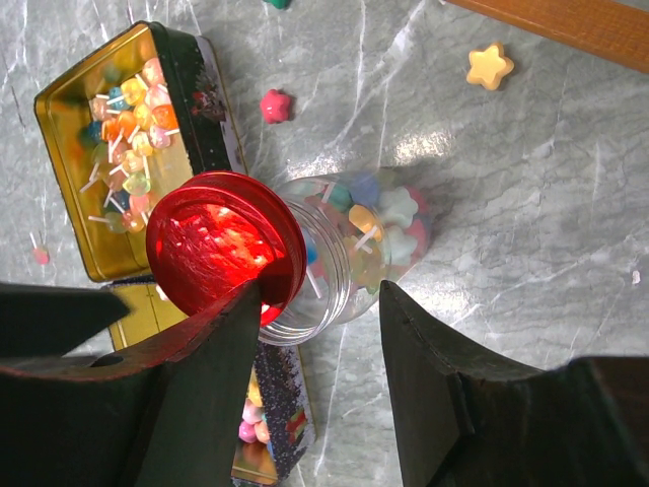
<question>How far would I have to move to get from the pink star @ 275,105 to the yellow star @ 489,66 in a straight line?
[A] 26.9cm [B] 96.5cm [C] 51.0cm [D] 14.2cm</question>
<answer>D</answer>
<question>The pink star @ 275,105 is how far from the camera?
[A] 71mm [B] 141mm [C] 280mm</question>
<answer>C</answer>
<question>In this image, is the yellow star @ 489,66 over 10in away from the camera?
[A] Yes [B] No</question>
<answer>B</answer>
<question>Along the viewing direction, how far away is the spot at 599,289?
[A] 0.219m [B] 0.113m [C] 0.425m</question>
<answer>A</answer>
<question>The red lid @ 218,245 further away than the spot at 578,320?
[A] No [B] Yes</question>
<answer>A</answer>
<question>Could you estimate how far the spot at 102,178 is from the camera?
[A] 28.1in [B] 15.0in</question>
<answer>B</answer>
